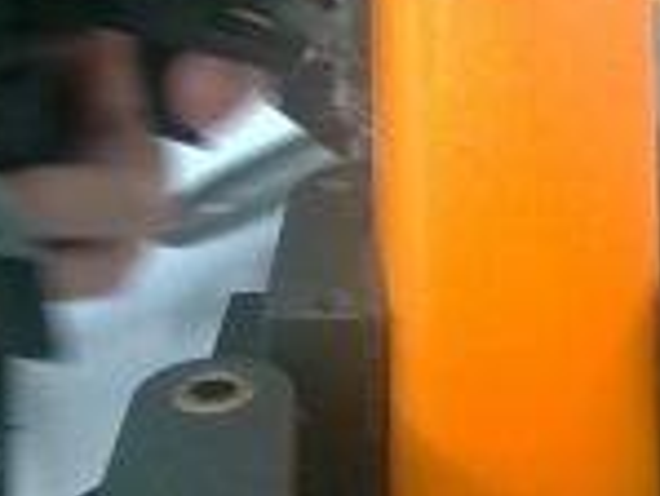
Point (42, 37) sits 22.0 cm from the camera.
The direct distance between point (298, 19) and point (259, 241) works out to 19.3 cm.
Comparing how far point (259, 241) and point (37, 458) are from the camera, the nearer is point (37, 458).
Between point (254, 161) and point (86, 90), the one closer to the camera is point (86, 90).
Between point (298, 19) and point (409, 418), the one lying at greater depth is point (298, 19).
